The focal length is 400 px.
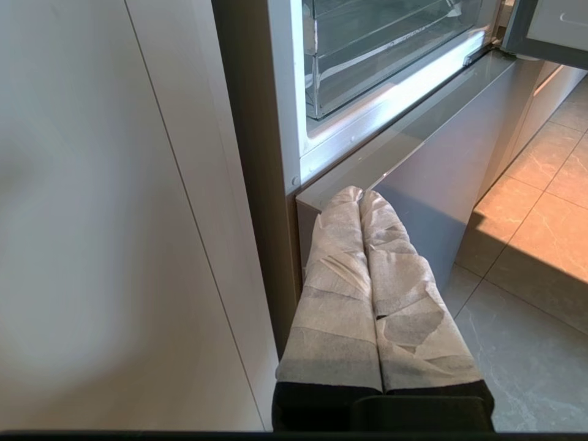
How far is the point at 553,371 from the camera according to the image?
1.048m

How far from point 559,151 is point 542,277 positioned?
0.762 meters

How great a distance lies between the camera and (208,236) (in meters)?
0.406

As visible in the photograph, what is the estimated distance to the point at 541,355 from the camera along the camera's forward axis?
1079mm

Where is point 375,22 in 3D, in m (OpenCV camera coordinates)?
(0.113, -0.276, 0.550)

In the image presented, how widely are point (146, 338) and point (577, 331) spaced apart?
49.14 inches

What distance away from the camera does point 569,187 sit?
5.056 ft

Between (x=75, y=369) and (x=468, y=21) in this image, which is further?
(x=468, y=21)

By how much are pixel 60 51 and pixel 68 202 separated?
0.317 ft

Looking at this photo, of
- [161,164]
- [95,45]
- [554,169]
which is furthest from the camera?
[554,169]

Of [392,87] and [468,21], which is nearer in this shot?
[392,87]

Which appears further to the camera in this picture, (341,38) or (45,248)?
(341,38)

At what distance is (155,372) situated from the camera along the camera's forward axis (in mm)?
438

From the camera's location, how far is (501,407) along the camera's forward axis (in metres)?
0.989

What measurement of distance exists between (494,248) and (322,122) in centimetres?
113.1

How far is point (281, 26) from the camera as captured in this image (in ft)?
1.099

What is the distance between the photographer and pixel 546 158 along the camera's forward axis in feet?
5.483

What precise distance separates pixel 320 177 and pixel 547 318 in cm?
106.2

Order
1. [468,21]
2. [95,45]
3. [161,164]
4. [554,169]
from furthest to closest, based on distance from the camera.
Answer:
[554,169], [468,21], [161,164], [95,45]

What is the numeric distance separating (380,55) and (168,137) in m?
0.379

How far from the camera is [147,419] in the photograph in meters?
0.477

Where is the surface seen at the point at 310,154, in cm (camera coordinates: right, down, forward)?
(1.9, -7.6, 45.3)

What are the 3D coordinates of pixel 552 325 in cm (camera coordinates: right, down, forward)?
(78.3, 31.8, 114.0)
